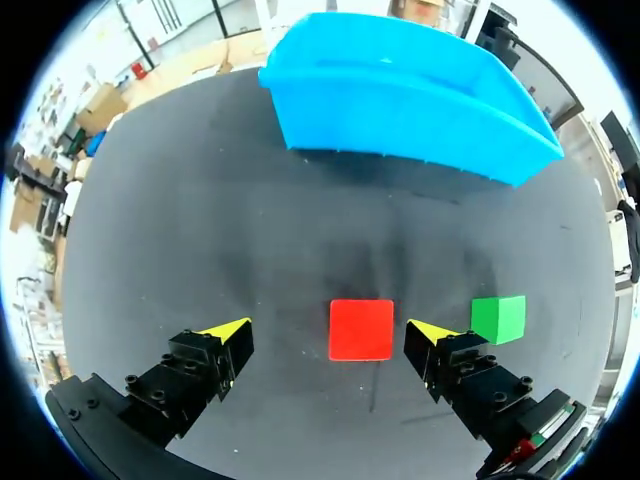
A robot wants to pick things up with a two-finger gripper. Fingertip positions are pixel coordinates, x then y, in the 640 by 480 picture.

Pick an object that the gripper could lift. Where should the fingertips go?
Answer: [[308, 325], [400, 322]]

